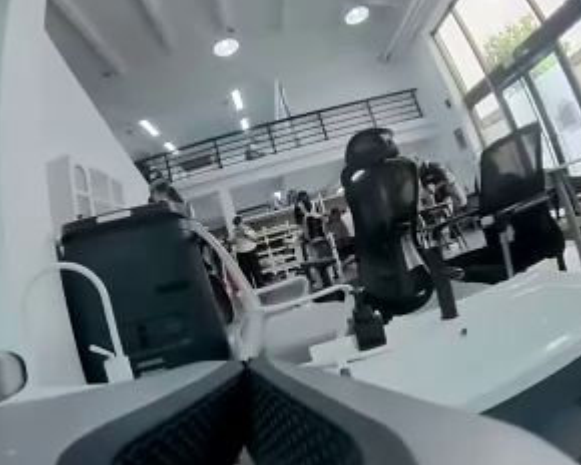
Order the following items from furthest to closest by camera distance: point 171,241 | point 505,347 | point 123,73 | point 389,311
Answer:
point 123,73
point 389,311
point 171,241
point 505,347

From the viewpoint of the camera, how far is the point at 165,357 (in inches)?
39.33

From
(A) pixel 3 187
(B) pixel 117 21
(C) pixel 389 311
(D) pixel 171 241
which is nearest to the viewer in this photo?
(A) pixel 3 187

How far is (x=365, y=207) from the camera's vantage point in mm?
1299

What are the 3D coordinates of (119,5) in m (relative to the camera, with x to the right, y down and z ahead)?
(-2.852, -3.925, 3.836)

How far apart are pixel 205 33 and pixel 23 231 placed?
6097 millimetres

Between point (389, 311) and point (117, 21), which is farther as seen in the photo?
point (117, 21)

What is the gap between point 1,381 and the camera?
10.8 centimetres

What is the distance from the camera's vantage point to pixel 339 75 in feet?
19.80

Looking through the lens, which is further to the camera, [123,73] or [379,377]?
[123,73]

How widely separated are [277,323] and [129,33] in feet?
19.99

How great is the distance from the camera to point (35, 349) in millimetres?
695

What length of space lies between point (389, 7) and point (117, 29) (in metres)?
5.39

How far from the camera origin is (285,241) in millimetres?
5857

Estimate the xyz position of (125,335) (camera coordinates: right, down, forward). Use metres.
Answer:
(-0.586, 0.384, 0.966)

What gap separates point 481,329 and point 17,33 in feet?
5.81

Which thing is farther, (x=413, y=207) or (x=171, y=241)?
(x=413, y=207)

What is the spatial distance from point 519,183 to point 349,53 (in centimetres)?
599.6

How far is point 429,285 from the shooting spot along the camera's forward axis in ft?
4.52

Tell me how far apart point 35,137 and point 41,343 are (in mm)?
750

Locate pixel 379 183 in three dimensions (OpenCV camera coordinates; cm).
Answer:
(39.8, -21.4, 132.0)

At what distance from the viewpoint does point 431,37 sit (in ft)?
16.80

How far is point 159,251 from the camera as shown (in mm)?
1048
